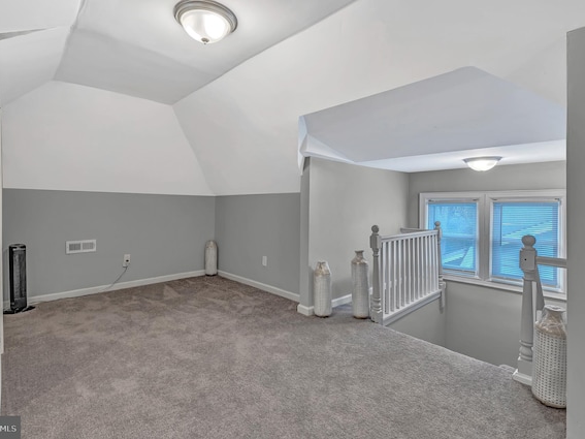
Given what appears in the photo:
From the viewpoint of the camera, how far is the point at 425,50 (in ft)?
5.88

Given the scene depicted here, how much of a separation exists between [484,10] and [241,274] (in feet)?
12.7

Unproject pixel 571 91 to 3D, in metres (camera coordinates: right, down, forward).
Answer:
(1.20, -0.55, 1.41)

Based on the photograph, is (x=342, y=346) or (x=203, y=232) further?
(x=203, y=232)

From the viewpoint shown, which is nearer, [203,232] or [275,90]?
[275,90]

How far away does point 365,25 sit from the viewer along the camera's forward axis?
1.78 meters

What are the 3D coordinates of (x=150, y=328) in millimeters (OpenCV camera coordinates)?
(-1326, 1016, 2850)

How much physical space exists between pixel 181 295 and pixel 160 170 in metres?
1.65

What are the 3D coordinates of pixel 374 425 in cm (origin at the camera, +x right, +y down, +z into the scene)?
(43, 109, 168)

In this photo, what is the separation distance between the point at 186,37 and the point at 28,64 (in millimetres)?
1138

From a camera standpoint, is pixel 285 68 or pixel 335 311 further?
pixel 335 311

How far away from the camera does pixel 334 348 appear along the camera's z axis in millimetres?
2548

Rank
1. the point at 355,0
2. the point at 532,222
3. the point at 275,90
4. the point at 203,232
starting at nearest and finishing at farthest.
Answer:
the point at 355,0 → the point at 275,90 → the point at 532,222 → the point at 203,232

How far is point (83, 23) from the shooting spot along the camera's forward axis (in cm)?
188

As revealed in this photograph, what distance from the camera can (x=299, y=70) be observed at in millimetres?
2268

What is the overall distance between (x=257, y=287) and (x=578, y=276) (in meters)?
3.39

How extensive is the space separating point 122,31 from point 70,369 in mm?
2315

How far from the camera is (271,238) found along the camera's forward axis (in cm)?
411

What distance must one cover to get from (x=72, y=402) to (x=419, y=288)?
3.57 meters

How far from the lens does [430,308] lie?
425cm

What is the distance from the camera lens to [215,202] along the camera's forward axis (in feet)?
16.5

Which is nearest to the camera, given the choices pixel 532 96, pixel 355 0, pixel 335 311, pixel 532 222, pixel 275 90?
pixel 355 0

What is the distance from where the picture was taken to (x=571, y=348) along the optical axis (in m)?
1.47
